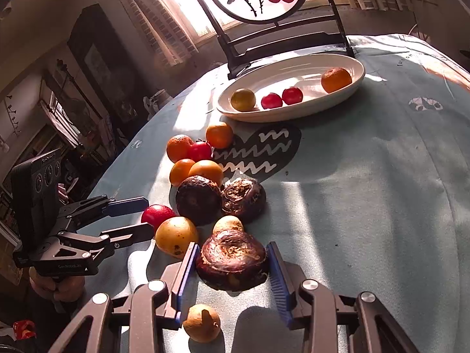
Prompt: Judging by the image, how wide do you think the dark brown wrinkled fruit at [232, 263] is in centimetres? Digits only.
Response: 3.8

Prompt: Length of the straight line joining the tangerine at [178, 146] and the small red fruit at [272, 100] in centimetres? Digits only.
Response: 14.5

